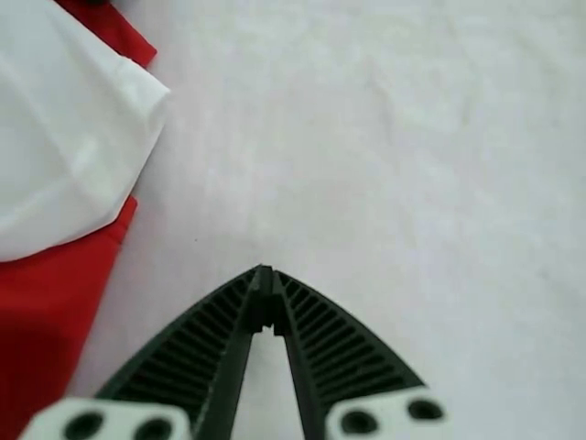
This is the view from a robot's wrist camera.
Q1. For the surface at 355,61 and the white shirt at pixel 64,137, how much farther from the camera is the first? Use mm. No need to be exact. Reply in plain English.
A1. Depth-wise, the surface at 355,61 exceeds the white shirt at pixel 64,137 by 29 millimeters.

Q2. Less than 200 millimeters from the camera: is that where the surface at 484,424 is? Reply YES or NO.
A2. YES

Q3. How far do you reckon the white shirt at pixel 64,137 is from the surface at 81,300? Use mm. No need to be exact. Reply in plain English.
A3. The surface at 81,300 lies at a distance from the white shirt at pixel 64,137 of about 53 millimeters.

